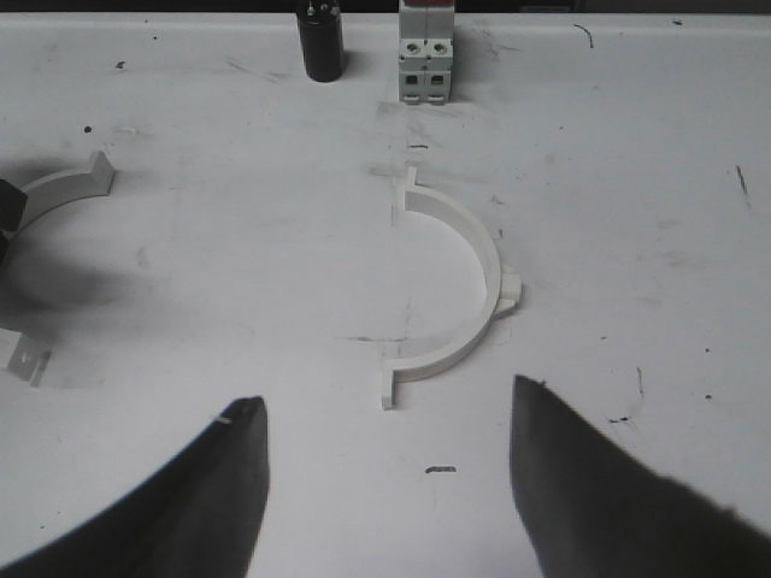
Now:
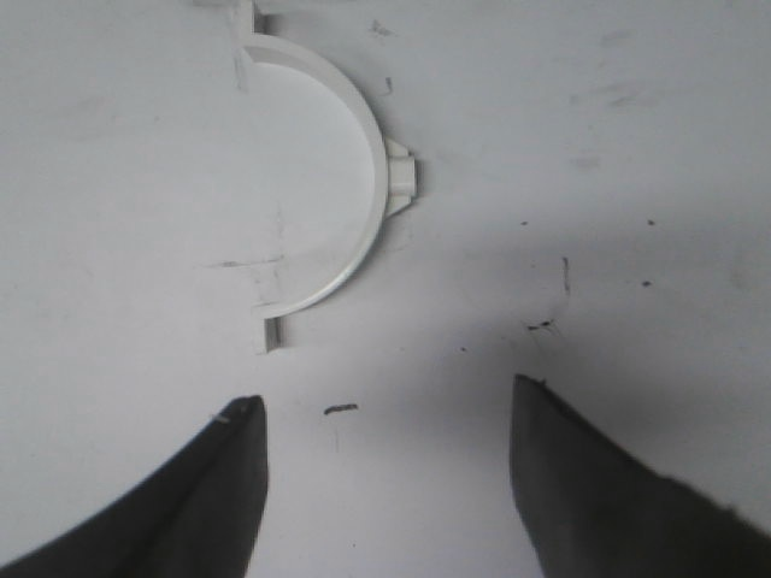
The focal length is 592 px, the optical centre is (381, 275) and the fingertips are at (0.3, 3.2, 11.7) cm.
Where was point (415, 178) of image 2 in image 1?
[520, 289]
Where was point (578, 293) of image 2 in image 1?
[651, 397]
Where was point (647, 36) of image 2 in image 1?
[692, 225]
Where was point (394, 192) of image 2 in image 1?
[503, 295]
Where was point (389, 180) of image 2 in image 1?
[501, 286]
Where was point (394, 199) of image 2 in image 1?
[503, 301]
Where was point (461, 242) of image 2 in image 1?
[552, 345]
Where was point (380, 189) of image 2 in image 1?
[490, 297]
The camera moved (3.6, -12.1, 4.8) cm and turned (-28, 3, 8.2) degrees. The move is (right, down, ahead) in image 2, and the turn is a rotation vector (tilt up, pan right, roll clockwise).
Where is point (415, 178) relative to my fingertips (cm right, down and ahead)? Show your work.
Same point in image 1: (520, 289)
Lens distortion: small
With the camera's turn undone = (520, 289) rotated by (28, -3, -8.2) degrees = (481, -41)
Disparity in y = -41 - 178 = -219 px
Pixels from centre = -41 - 275 = -316 px
Depth = (focal length * move down - pixels from centre * move ahead) / disparity = (592 * (-12.1) - (-316) * 4.8) / (-219) = (-7163.2 - (-1516.8)) / (-219) = -5646.4 / (-219) = 25.8 cm
Right of the camera = (x - centre x) * depth / focal length = (415 - 381) * 25.8 / 592 = 1.5 cm
Down from the camera = (y - centre y) * depth / focal length = (178 - 275) * 25.8 / 592 = -4.2 cm
Offset = (right, down, depth) - fingertips = (1.5, -4.2, 25.8) - (0.3, 3.2, 11.7) = (1.2, -7.4, 14.1) cm
Between the fingers? no
